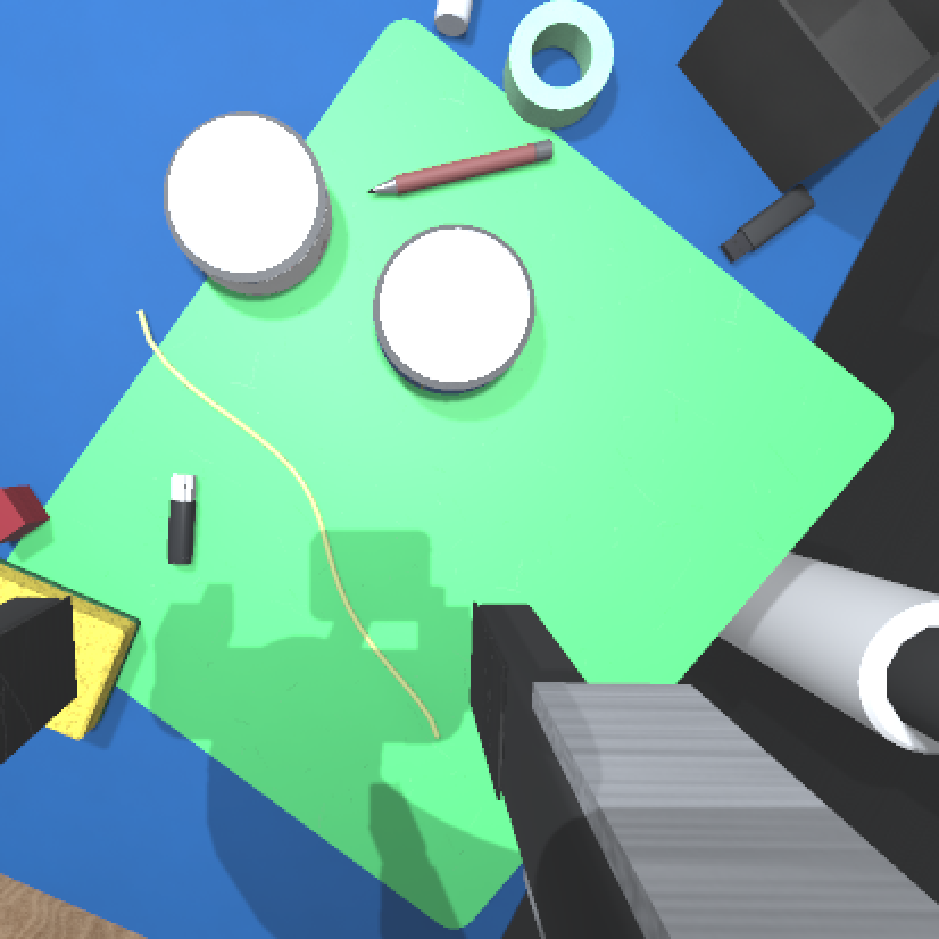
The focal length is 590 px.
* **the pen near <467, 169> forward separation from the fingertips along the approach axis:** 22 centimetres
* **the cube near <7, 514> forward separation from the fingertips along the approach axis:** 20 centimetres
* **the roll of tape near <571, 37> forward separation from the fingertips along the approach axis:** 22 centimetres
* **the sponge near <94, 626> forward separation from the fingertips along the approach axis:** 19 centimetres
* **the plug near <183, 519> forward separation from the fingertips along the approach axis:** 21 centimetres
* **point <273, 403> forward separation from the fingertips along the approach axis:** 22 centimetres
